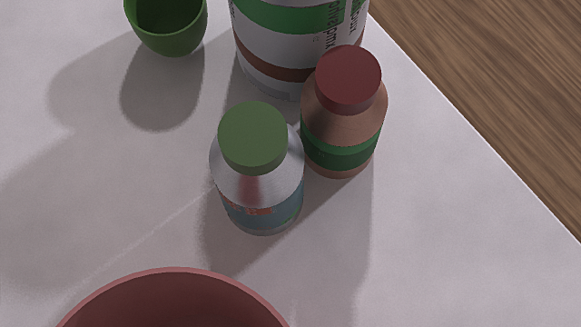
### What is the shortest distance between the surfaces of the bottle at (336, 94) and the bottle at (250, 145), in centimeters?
0.9 centimetres

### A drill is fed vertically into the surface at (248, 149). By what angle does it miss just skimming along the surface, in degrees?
90°

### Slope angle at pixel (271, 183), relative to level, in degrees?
64°

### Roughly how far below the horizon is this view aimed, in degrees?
71°

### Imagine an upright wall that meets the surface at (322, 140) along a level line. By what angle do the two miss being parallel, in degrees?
1°

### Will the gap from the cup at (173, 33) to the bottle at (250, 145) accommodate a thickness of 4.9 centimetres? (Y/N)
Y

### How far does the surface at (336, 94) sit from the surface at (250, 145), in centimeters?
4.7 centimetres

